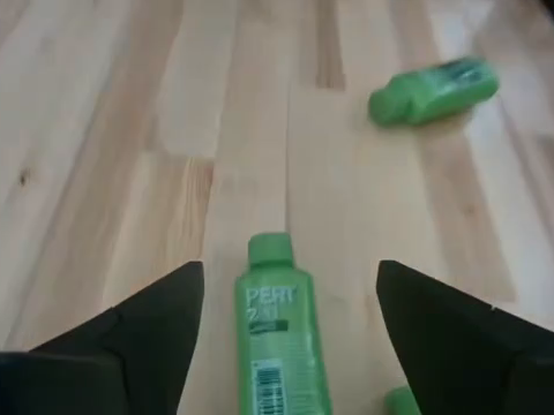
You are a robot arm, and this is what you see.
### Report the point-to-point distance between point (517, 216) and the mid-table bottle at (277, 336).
Roughly 18.8 centimeters

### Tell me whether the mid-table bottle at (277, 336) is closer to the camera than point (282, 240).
Yep

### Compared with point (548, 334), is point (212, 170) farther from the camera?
Yep

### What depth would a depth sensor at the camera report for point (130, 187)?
Roughly 21.0 centimeters

